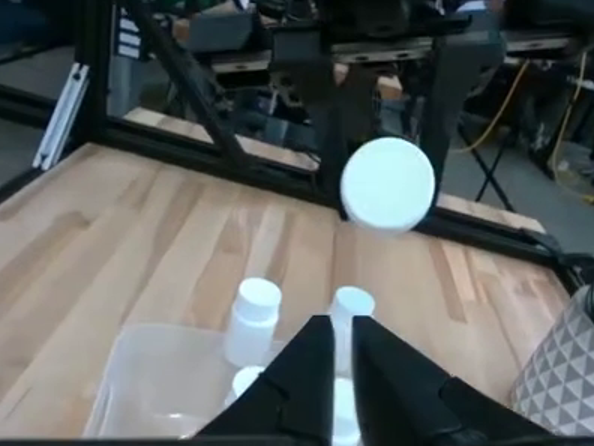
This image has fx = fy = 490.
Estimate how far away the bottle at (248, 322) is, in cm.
40.3
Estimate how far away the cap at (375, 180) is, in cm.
19.0
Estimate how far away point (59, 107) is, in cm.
63.1
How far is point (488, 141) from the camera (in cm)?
445.9
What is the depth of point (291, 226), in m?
0.651
